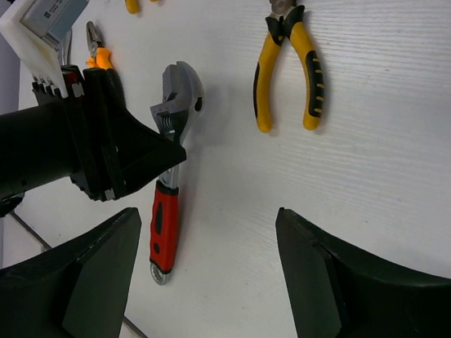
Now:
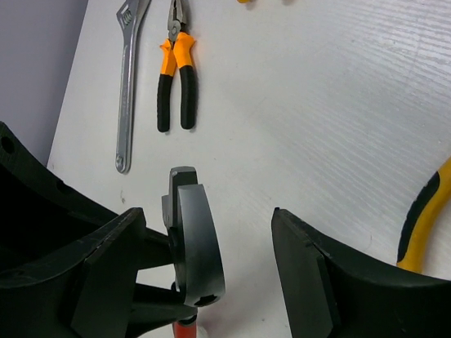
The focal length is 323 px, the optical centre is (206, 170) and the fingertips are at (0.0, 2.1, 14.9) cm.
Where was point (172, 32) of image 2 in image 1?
[92, 50]
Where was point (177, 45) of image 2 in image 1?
[98, 57]
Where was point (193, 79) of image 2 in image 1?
[115, 77]
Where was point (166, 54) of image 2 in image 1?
[92, 66]
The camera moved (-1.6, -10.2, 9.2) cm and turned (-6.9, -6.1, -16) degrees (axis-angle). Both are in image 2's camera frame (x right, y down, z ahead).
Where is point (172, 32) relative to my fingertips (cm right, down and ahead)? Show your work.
In image 1: (92, 50)
Lens distortion: small
Without the rotation = (92, 50) rotated by (6.9, 6.1, 16) degrees = (167, -16)
Parallax in y = -16 - 32 = -48 px
Pixels from centre = -16 - 170 = -186 px
Depth = (focal length * move down - pixels from centre * move ahead) / parallax = (323 * (-10.2) - (-186) * 9.2) / (-48) = (-3294.6 - (-1711.2)) / (-48) = -1583.4 / (-48) = 33.0 cm
Right of the camera ≈ -3.4 cm
Down from the camera ≈ -14.2 cm
Offset = (right, down, depth) - fingertips = (-3.4, -14.2, 33.0) - (0.0, 2.1, 14.9) = (-3.4, -16.3, 18.1) cm
Between the fingers? no
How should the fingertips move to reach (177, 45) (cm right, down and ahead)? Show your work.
In image 1: (98, 57)
Lens distortion: small
Without the rotation = (98, 57) rotated by (6.9, 6.1, 16) degrees = (171, -7)
Parallax in y = -7 - 45 = -52 px
Pixels from centre = -7 - 170 = -177 px
Depth = (focal length * move down - pixels from centre * move ahead) / parallax = (323 * (-10.2) - (-177) * 9.2) / (-52) = (-3294.6 - (-1628.4)) / (-52) = -1666.2 / (-52) = 32.0 cm
Right of the camera = (x - centre x) * depth / focal length = (177 - 206) * 32.0 / 323 = -2.9 cm
Down from the camera = (y - centre y) * depth / focal length = (45 - 170) * 32.0 / 323 = -12.4 cm
Offset = (right, down, depth) - fingertips = (-2.9, -12.4, 32.0) - (0.0, 2.1, 14.9) = (-2.9, -14.5, 17.1) cm
Between the fingers? no
